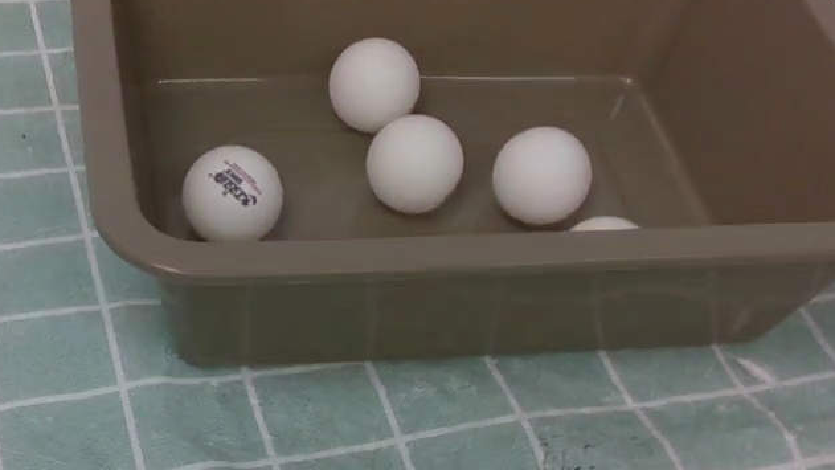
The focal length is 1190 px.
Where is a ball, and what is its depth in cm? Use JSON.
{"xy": [377, 77], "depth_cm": 51.4}
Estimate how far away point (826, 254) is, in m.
0.391
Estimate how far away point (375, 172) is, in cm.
49.8
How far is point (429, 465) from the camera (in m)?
0.427
